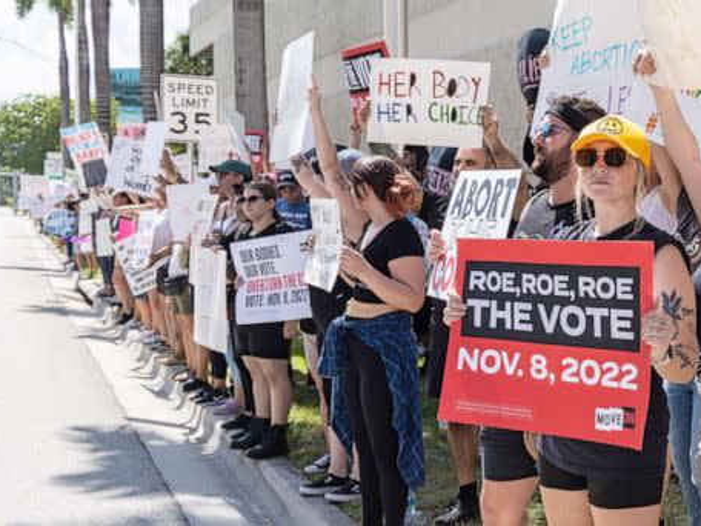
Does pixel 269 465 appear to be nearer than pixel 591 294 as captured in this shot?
No

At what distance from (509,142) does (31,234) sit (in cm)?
3578

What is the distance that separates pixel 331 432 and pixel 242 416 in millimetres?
1752

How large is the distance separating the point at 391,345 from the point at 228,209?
146 inches

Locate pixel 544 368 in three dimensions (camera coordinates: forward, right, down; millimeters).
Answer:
(3195, 626, 339)

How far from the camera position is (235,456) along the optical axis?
7.02 metres

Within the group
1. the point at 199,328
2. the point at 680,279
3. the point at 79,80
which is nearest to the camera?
the point at 680,279

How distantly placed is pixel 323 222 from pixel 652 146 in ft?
5.59

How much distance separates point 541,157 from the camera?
360cm

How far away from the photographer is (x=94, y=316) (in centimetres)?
1642

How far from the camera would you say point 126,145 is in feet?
36.7

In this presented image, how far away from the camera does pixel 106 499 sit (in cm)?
633

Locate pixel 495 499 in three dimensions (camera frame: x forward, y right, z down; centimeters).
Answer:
(356, 52, 85)

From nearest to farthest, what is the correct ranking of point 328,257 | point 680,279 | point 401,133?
point 680,279 < point 328,257 < point 401,133

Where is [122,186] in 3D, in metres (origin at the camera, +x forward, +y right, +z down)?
(11.25, -2.55, -0.85)

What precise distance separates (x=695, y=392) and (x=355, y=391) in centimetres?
169

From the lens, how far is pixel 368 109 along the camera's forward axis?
604 centimetres

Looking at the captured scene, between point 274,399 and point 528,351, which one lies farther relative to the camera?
point 274,399

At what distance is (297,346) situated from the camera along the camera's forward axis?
11.5 metres

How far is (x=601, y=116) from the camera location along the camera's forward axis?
3.64 meters

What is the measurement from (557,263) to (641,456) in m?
0.66

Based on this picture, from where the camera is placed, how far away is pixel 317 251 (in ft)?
17.1

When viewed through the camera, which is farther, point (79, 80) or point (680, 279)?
point (79, 80)
